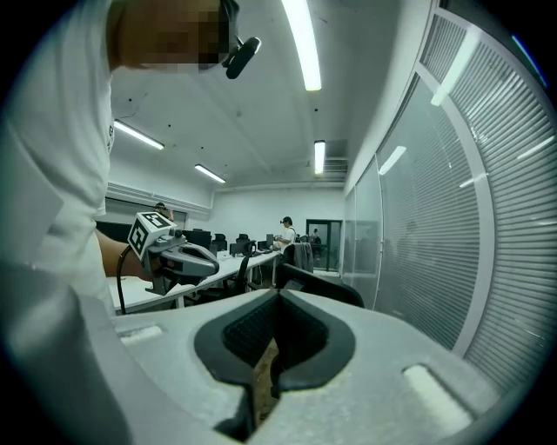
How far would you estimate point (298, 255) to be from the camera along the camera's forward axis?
1277 millimetres

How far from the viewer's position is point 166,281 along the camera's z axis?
177mm

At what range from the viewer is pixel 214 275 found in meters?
1.422

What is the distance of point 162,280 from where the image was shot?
0.564 ft

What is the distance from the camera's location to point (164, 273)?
178mm

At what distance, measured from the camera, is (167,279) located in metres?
0.178

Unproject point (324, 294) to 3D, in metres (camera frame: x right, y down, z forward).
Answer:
(0.129, 0.206, 0.339)

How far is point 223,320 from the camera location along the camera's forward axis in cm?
6.1

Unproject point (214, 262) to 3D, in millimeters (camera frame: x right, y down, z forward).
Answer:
(-118, 73, 221)

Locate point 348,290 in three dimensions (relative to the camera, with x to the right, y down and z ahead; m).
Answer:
(0.180, 0.177, 0.296)

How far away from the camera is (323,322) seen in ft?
0.211

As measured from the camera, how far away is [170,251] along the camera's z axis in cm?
18.6
